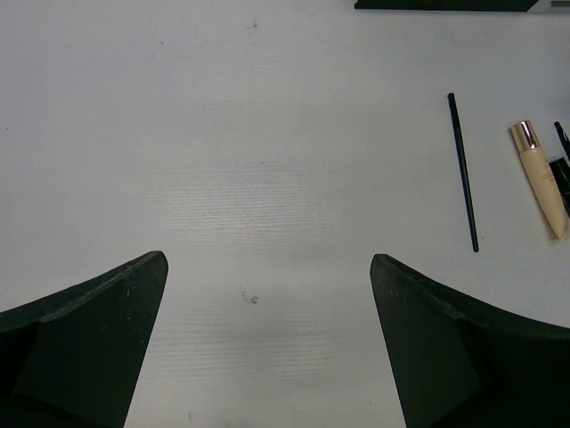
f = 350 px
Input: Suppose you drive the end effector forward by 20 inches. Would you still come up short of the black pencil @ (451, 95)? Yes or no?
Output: no
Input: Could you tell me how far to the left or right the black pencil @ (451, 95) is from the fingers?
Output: right by 7.0 inches
